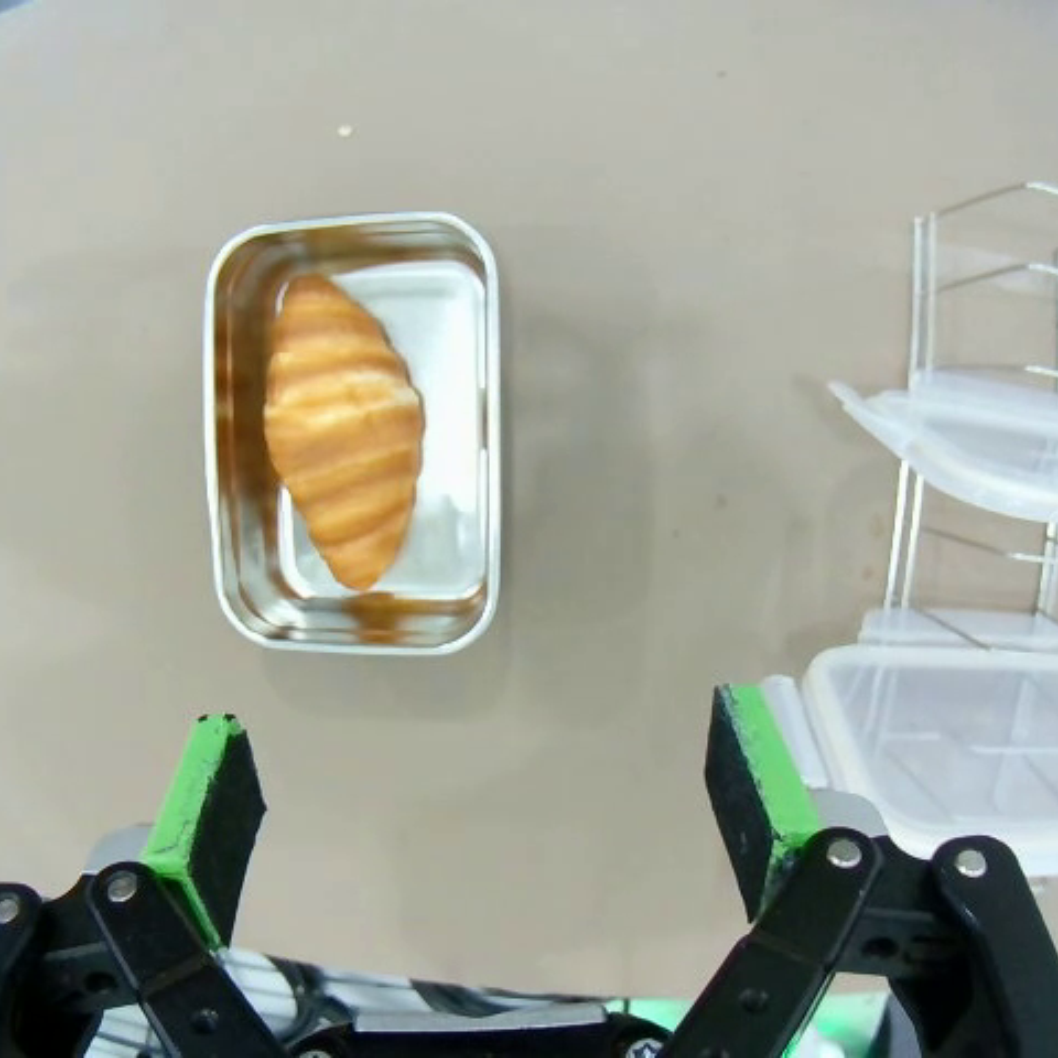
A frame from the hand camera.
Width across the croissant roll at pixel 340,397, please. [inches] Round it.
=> It measures about 3 in.
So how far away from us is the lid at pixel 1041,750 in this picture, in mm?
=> I'd say 273 mm.
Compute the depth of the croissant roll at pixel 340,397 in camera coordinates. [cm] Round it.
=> Roughly 34 cm from the viewpoint.
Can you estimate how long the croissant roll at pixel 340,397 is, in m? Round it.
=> Approximately 0.13 m.
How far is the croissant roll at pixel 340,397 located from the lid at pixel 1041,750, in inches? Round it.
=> Just about 13 in.
